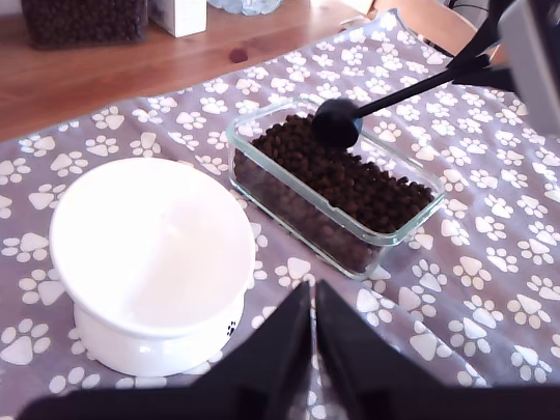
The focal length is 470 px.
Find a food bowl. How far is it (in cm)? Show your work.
Pixel: (151, 242)
Edge pixels: (121, 159), (195, 365)
Size in the image = √((195 − 121)² + (365 − 159)²) = 219 px
True size ≈ 15.0 cm
Depth = focal length × true size / size in the image = 470 × 15.0 / 219 = 32.2 cm
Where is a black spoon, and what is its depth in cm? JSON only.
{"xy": [336, 122], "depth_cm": 42.5}
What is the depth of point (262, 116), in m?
0.46
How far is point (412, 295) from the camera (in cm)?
39.4
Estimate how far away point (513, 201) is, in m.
0.52
